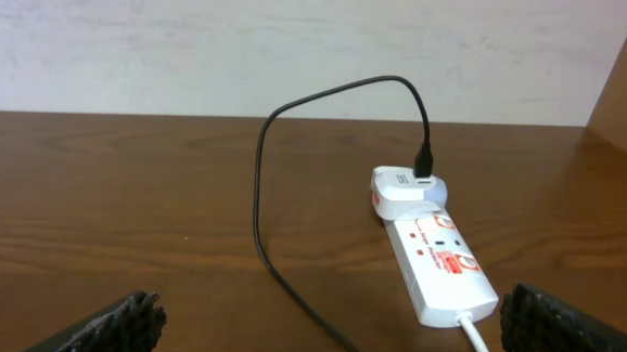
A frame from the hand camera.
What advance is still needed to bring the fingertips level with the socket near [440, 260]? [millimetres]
177 millimetres
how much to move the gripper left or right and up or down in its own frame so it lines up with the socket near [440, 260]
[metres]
0.099 metres right, 0.106 metres down
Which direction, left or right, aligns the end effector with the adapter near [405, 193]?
Right
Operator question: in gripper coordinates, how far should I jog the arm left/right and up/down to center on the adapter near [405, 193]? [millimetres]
77 millimetres right, 70 millimetres down
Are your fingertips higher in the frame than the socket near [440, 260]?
No
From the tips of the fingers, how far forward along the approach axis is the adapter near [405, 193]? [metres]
0.237 metres
